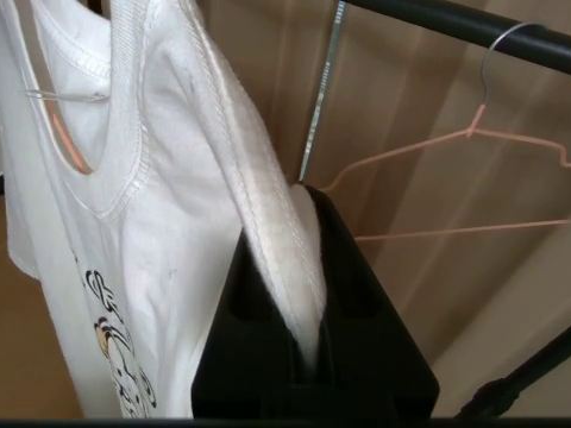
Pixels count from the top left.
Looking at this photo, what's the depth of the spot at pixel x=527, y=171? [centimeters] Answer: Around 52.0 centimeters.
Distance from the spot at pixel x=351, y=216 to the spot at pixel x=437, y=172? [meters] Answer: Around 0.203 meters.
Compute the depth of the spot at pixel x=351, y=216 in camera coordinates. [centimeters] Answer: Around 76.1 centimeters.
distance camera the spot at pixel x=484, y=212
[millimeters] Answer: Around 591 millimeters.
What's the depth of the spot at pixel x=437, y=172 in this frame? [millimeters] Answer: Around 601 millimeters.
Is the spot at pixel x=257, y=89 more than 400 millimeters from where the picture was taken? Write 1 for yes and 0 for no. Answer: 1
